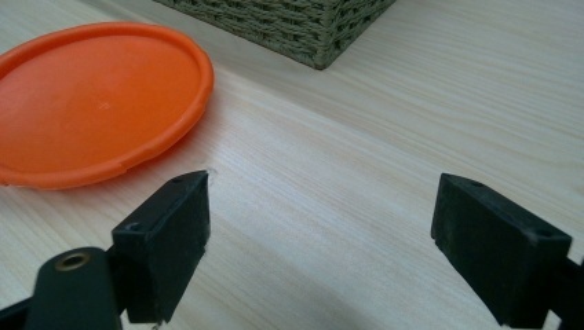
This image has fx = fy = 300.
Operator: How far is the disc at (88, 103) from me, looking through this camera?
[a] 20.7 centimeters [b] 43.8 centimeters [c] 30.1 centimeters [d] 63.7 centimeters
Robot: a
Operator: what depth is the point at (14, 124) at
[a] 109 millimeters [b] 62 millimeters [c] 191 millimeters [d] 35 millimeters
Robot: c
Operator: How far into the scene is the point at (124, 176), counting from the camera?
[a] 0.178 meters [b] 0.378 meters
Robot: a
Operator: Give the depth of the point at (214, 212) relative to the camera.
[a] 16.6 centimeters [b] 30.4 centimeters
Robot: a
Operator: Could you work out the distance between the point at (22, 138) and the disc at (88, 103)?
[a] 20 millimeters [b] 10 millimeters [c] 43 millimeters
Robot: c
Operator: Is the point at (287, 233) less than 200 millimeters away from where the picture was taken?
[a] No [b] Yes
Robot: b
